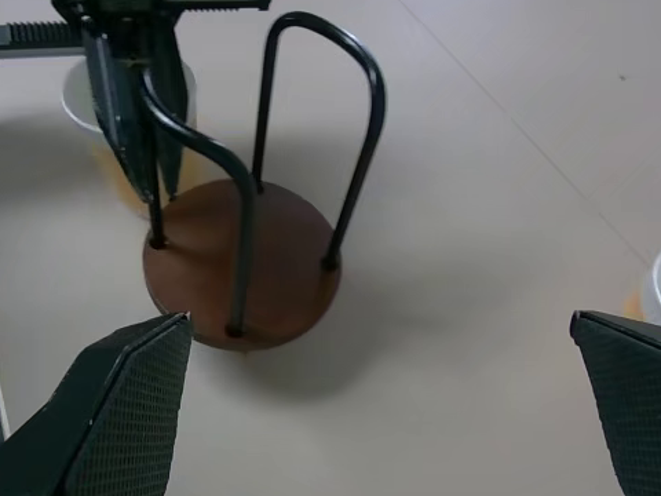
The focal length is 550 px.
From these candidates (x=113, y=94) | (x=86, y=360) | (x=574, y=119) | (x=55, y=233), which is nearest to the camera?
(x=86, y=360)

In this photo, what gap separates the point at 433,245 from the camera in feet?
1.160

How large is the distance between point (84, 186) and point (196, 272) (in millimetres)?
140

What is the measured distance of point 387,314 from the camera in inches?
12.66

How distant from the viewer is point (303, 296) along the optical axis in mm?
276

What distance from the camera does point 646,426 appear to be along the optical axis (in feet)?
0.256

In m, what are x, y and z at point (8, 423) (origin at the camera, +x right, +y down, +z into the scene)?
(-0.166, 0.091, 0.275)

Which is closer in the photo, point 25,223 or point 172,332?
point 172,332

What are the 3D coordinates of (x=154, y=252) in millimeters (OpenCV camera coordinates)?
(-91, 3, 283)

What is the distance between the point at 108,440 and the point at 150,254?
229mm

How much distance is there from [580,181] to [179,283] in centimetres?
29.8

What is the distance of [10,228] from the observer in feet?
1.119

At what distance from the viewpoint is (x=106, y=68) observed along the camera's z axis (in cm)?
21.8

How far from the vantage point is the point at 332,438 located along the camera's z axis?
11.06 inches

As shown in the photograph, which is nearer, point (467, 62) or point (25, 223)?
point (25, 223)

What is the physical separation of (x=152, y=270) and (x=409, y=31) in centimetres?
33.5

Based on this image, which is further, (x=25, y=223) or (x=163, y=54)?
(x=25, y=223)

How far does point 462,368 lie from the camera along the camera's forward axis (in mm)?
310

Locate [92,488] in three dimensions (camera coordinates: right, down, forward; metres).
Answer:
(-0.027, 0.027, 0.060)

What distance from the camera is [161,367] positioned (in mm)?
84

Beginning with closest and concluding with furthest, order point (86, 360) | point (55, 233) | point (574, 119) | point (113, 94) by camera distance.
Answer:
point (86, 360), point (113, 94), point (55, 233), point (574, 119)

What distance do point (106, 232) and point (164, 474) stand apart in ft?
0.943
